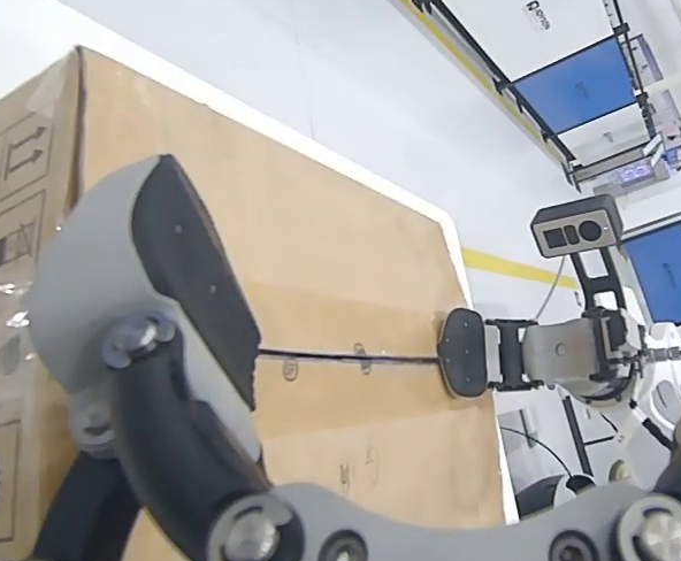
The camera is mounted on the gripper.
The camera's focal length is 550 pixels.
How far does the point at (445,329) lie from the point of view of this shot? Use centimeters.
about 37.8 cm

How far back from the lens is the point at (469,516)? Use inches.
about 14.2 in

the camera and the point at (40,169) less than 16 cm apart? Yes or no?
no

